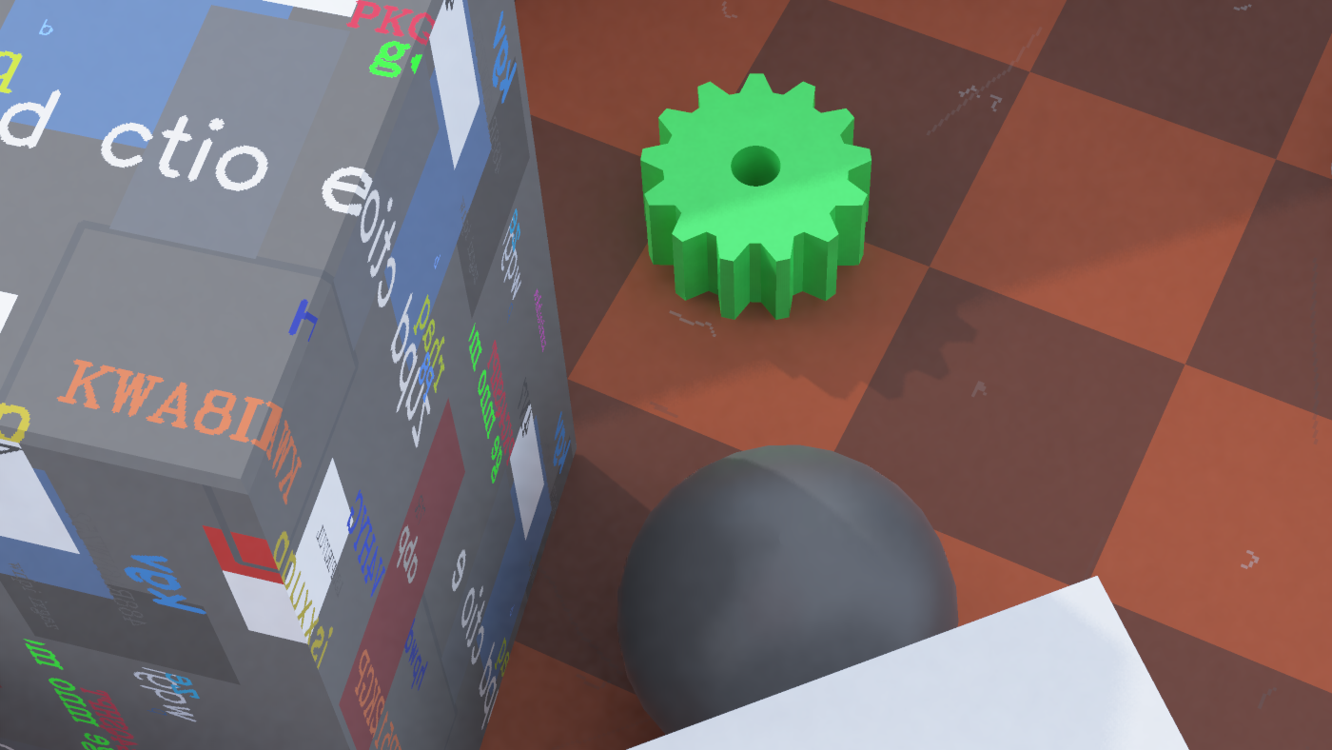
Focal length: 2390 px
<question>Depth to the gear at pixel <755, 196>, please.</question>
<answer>12.5 in</answer>
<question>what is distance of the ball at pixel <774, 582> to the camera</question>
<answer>10.3 in</answer>
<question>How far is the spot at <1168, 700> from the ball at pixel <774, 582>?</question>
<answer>2.5 in</answer>
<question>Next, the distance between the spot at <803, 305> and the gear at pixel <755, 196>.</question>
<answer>0.7 in</answer>
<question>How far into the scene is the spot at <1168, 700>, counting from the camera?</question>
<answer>11.6 in</answer>
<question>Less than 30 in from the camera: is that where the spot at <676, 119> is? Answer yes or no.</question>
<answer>yes</answer>
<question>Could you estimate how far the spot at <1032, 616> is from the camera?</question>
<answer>9.3 in</answer>
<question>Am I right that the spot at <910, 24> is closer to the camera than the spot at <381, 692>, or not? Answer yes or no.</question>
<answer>no</answer>
